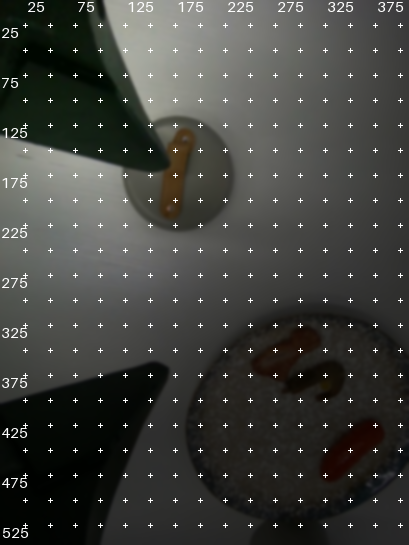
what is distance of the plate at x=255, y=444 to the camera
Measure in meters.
The plate at x=255, y=444 appears at a camera distance of 0.396 metres.
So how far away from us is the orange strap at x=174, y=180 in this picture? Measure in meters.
Along the camera's viewing axis, the orange strap at x=174, y=180 is 0.305 metres out.
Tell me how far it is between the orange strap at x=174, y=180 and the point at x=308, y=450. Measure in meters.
The distance of the orange strap at x=174, y=180 from the point at x=308, y=450 is about 0.352 metres.
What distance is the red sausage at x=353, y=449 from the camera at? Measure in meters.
The distance from the camera to the red sausage at x=353, y=449 comes out to 0.373 metres.
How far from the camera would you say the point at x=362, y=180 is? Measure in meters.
The point at x=362, y=180 sits 0.340 metres from the camera.
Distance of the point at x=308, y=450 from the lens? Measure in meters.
The depth of the point at x=308, y=450 is 0.400 metres.
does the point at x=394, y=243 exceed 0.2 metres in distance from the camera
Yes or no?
yes
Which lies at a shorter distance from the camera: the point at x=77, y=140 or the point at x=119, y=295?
The point at x=77, y=140 and the point at x=119, y=295 differ in depth, and the closer of them is the point at x=77, y=140.
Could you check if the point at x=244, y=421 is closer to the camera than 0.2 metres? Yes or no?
no
